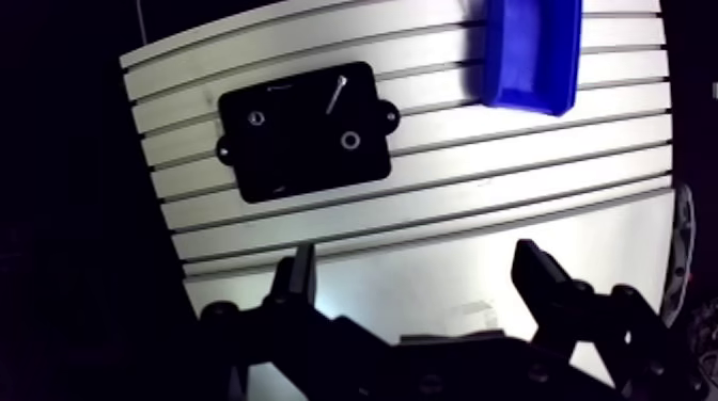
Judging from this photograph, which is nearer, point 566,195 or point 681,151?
point 566,195

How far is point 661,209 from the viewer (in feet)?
1.68

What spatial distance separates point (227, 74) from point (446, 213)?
1.143 ft

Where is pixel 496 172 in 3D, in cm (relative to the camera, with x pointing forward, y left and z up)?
(52.9, -20.7, 4.4)

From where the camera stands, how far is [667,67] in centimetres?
45.2

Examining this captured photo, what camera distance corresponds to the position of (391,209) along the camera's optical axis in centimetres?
54.8

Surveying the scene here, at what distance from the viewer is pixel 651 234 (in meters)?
0.53

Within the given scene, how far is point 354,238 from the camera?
1.855 ft

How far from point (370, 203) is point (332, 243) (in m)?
0.08

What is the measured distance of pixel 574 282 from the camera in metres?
0.13

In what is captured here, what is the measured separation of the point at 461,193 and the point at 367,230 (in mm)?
138

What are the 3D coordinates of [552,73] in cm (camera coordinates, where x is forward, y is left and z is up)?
(45.6, -26.7, 16.9)

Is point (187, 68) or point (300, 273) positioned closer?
point (300, 273)

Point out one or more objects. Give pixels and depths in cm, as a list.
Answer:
- tray (298, 171): 52.5 cm

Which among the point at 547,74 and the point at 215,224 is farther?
the point at 215,224

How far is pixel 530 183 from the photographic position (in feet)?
1.73

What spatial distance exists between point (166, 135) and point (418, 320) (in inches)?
17.80

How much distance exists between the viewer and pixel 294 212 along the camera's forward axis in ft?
1.83
